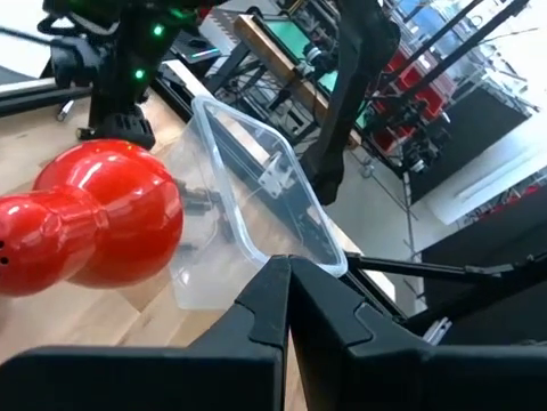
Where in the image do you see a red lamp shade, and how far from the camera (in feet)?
(107, 223), 0.8 ft
